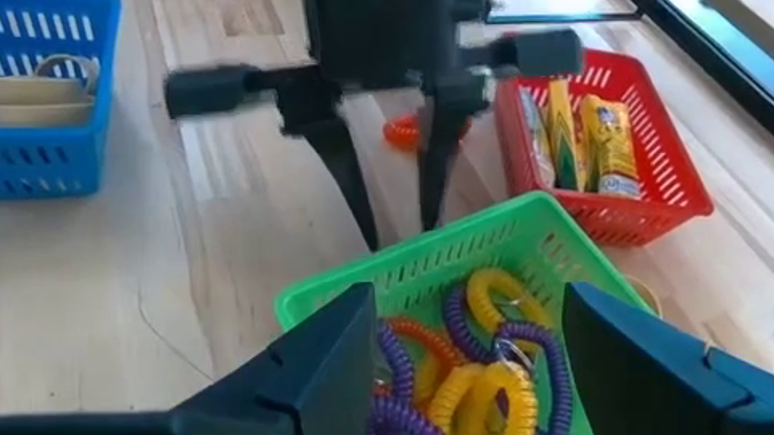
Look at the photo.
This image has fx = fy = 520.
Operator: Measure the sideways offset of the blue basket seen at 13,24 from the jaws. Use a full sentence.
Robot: The left/right gap between the gripper fingers and the blue basket seen at 13,24 measures 24.2 centimetres left.
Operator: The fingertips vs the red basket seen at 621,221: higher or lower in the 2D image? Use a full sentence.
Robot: In the 2D image, the fingertips appear lower than the red basket seen at 621,221.
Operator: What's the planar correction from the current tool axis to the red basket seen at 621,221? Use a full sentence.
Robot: It's 10.4 centimetres right and 6.0 centimetres down in the gripper's frame.
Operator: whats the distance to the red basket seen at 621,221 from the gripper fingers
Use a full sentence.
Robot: The distance from the fingertips to the red basket seen at 621,221 is 22.9 centimetres.
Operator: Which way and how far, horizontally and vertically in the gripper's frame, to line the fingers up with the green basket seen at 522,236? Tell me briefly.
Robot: Move 3.9 centimetres right and 5.6 centimetres down.
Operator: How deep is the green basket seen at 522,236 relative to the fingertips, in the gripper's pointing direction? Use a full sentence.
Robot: The forward distance from the fingertips along the approach axis to the green basket seen at 522,236 is 16.5 centimetres.
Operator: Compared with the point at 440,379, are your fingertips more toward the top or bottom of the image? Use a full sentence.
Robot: The fingertips are closer to the top edge than the point at 440,379.
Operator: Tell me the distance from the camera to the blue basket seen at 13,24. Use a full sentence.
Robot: The depth of the blue basket seen at 13,24 is 28.5 centimetres.
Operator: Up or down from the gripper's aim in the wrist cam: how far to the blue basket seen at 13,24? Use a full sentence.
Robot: On the wrist cam picture, the blue basket seen at 13,24 is away from where the fingers aim, vertically, by 5.2 centimetres up.
